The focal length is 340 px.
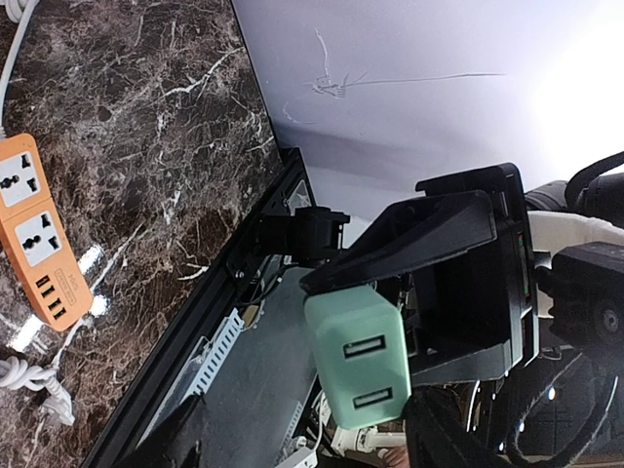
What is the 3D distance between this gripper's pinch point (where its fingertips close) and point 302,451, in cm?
70.3

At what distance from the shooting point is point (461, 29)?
0.401 m

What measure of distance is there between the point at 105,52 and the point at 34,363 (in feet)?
0.999

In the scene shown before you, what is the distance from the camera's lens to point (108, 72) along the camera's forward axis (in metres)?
0.272

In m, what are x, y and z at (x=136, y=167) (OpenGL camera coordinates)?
(-0.179, 0.072, -0.322)

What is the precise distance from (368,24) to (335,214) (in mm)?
310

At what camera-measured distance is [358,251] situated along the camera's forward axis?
143mm

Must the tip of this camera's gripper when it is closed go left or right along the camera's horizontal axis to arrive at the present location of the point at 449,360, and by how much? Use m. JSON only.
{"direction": "right", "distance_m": 0.059}

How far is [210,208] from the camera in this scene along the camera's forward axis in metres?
0.438

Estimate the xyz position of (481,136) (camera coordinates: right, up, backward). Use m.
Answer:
(0.305, 0.169, -0.505)

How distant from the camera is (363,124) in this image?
0.580m

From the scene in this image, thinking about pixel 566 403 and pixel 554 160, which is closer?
pixel 554 160

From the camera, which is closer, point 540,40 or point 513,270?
point 513,270

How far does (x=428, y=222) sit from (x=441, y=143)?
493 millimetres

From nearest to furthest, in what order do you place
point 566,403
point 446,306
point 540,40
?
point 446,306, point 540,40, point 566,403

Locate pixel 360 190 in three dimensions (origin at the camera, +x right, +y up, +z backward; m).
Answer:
(0.118, 0.093, -0.689)

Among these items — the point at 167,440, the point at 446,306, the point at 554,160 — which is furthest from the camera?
the point at 554,160

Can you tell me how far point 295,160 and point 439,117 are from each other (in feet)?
0.948

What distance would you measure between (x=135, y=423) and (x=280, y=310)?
357 millimetres

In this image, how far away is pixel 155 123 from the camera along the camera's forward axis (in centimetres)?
33.9

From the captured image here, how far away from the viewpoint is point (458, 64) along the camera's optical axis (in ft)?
1.443

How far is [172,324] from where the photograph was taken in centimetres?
37.9

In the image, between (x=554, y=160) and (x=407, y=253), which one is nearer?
(x=407, y=253)

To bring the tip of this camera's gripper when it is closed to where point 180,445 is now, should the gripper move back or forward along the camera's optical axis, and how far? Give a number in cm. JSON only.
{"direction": "back", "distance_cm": 2.0}

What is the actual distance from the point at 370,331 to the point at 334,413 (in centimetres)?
3.0

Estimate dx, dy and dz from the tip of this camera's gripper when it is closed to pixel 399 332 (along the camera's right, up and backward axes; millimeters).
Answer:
(26, 25, -1)

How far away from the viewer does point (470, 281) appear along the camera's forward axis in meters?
0.143
